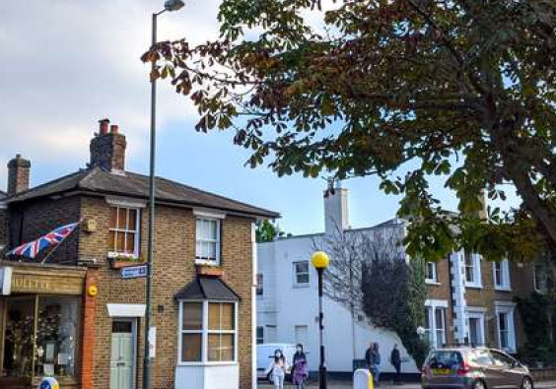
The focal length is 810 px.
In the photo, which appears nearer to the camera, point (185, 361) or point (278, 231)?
point (185, 361)

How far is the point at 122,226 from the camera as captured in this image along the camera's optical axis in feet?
79.2

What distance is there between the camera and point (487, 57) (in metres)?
6.64

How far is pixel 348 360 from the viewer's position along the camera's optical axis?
37828 millimetres

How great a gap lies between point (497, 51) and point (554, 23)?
52cm

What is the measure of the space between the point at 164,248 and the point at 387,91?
1730 cm

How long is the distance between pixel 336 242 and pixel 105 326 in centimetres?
1662

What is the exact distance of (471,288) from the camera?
40426 millimetres

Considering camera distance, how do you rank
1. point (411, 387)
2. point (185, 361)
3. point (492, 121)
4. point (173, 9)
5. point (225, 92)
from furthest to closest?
point (411, 387) → point (185, 361) → point (173, 9) → point (225, 92) → point (492, 121)

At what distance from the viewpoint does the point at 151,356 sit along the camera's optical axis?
20658 millimetres

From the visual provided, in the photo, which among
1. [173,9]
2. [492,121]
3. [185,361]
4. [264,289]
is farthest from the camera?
[264,289]

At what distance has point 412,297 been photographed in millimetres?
35755

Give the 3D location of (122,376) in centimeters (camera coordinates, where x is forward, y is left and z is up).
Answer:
(2367, 454, -532)

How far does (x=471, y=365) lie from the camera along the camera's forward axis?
24.9m

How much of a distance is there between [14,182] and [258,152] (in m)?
20.7

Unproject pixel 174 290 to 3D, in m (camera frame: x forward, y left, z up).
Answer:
(24.99, 3.18, -2.94)

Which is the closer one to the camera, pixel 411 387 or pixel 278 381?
pixel 278 381

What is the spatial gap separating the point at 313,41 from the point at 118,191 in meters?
15.4

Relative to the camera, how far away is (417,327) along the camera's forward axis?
3568cm

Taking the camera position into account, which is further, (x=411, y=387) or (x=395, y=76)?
(x=411, y=387)

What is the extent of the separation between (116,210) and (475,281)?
74.4 feet

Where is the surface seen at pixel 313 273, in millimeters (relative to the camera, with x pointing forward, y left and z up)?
(40247, -1752, -3873)

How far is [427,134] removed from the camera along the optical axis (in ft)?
29.2
